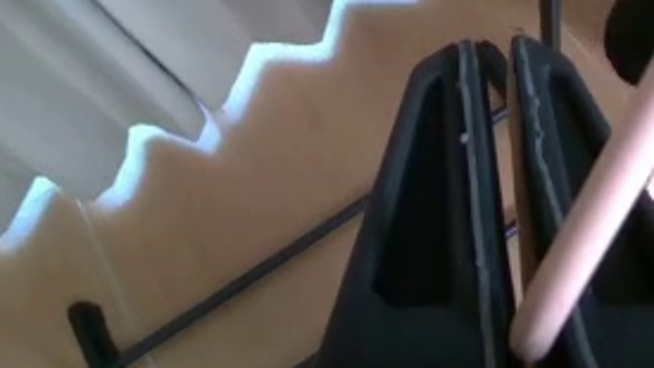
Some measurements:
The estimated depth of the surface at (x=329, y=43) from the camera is 1.393 m.
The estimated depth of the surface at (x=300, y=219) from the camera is 1.285 m.
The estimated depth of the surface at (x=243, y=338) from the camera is 1.241 m.
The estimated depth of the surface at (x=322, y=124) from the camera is 1.337 m.
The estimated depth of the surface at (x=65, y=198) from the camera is 1.421 m.
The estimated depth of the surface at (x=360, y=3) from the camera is 1.402 m.
